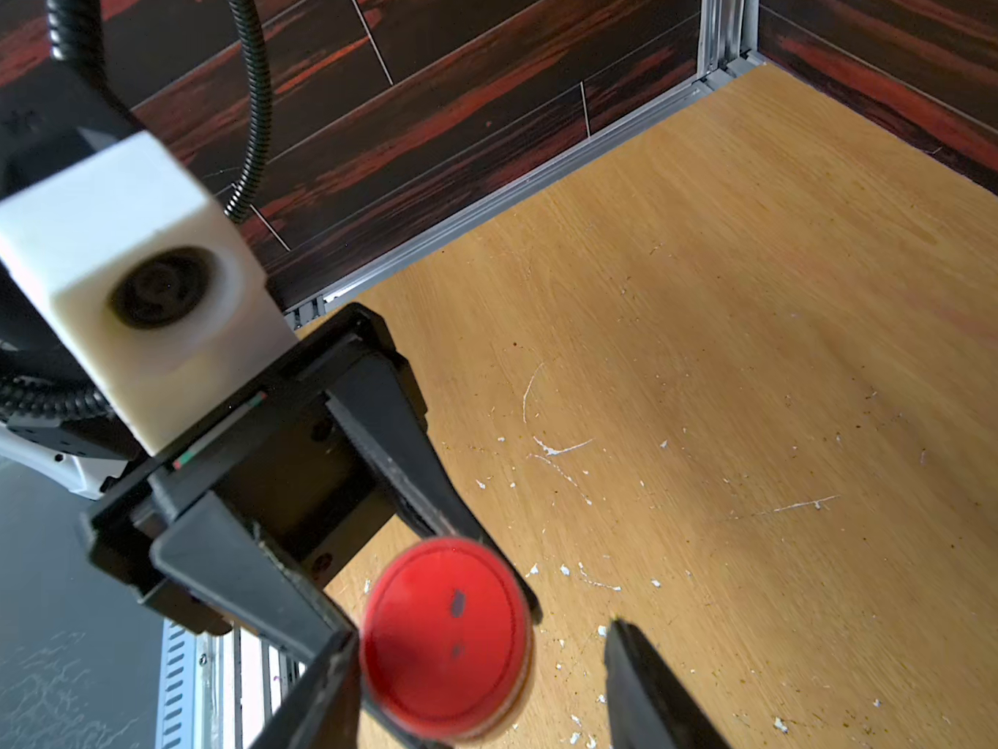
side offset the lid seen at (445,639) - left 0.2 inches
